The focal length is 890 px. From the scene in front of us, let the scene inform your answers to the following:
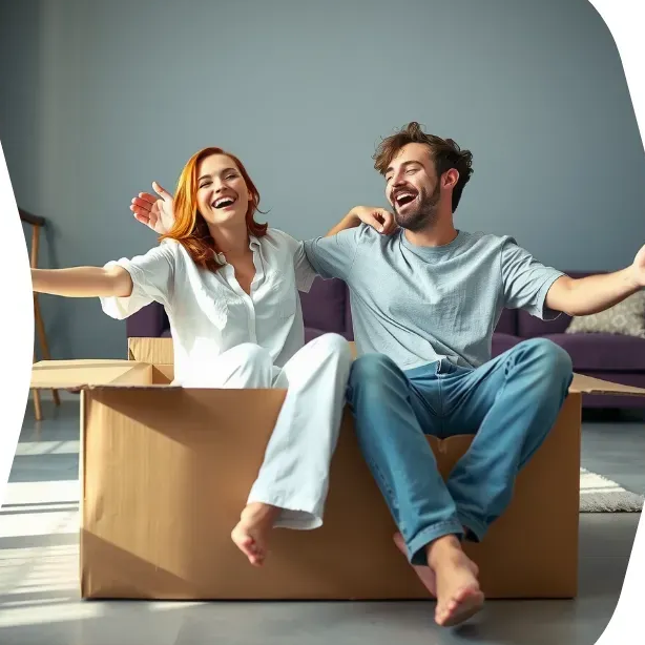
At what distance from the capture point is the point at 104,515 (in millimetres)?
1193

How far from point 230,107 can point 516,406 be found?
1015 mm

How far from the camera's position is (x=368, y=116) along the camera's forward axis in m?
1.95

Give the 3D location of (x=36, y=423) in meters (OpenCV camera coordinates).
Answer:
(-0.69, 0.24, 2.15)

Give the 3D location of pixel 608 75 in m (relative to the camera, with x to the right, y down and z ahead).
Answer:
(0.43, -0.37, 1.35)

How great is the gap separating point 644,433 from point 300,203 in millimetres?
1366

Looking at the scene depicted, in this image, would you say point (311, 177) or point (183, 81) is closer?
point (183, 81)

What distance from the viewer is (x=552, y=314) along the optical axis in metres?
1.40

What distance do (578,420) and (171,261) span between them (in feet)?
2.12

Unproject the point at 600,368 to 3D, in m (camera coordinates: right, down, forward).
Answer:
(0.94, 0.15, 3.01)

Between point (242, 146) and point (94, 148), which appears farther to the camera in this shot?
point (242, 146)

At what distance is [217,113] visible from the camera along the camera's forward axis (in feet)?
6.18

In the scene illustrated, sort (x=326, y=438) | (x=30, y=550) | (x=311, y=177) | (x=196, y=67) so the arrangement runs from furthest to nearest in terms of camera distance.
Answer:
(x=311, y=177)
(x=196, y=67)
(x=30, y=550)
(x=326, y=438)

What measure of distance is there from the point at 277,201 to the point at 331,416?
1082 mm

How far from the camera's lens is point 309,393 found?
114 cm

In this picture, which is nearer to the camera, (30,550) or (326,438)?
(326,438)

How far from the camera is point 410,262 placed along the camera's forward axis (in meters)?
1.42

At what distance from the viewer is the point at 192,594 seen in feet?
3.90

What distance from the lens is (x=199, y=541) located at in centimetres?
119

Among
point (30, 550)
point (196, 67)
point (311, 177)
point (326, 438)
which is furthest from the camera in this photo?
point (311, 177)

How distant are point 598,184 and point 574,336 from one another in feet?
3.47

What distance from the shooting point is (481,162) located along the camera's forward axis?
2.18 metres

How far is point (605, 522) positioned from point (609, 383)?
44 cm
